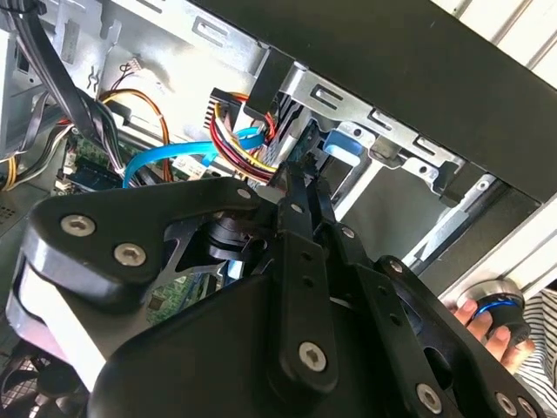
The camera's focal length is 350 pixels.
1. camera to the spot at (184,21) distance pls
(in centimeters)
11.5 cm
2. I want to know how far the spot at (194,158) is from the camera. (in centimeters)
26.8 cm
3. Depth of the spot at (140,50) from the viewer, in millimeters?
277 mm
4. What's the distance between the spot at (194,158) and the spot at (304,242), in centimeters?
19.1 cm
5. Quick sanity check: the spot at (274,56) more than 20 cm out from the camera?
Nope
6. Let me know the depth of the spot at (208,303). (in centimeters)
7.2 cm
